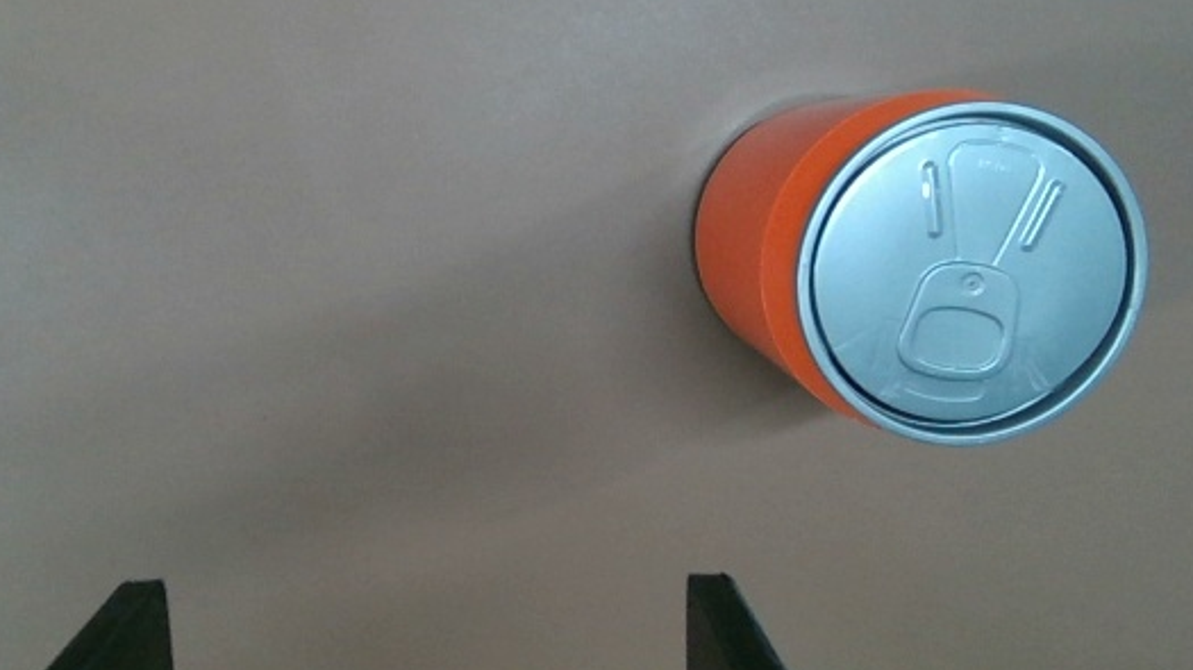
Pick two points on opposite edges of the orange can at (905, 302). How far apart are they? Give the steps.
True size ≈ 16.3 cm
Edge pixels: (869, 422), (969, 91)
Size in pixels = √((969 - 869)² + (422 - 91)²) = 346 px
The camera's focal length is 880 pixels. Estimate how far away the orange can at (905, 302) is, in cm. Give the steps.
Distance from the camera = focal length · true size / size in pixels = 880 · 16.3 / 346 = 41.5 cm
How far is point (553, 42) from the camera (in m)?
0.604
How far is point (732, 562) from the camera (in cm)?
65.3
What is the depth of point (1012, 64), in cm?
59.4
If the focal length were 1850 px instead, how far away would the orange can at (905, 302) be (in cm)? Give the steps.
Distance from the camera = focal length · true size / size in pixels = 1850 · 16.3 / 346 = 87.2 cm
